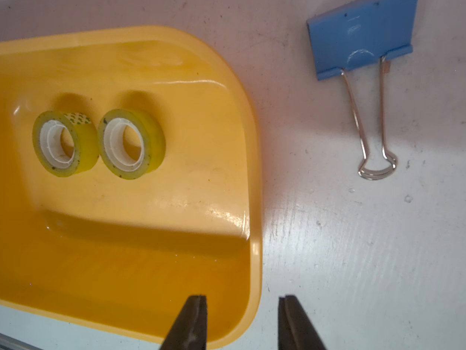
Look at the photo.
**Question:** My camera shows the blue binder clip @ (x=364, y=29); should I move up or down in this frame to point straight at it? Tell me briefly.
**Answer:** That's a move up.

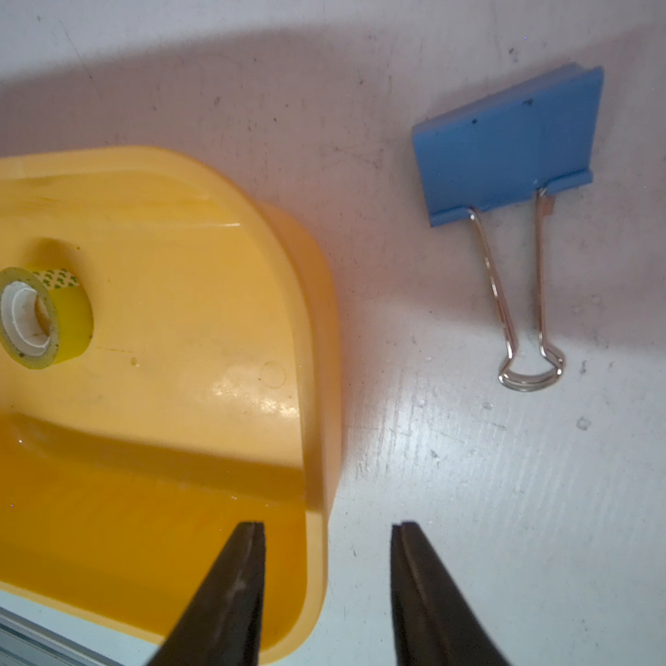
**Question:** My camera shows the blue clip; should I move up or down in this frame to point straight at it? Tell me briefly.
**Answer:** That's a move up.

